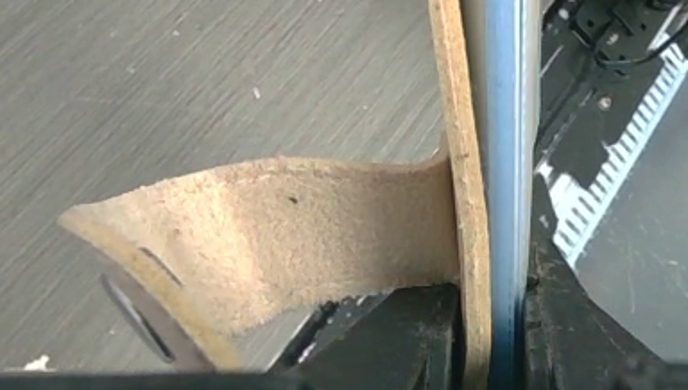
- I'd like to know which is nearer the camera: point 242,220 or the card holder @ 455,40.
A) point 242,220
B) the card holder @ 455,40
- B)
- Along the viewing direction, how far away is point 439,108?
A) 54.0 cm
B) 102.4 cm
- A)
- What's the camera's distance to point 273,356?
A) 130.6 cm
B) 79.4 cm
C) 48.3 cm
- C)
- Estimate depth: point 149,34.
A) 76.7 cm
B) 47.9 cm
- B)
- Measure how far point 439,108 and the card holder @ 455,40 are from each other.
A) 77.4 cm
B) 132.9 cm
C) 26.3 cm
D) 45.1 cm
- D)
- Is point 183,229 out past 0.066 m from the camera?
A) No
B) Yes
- B)
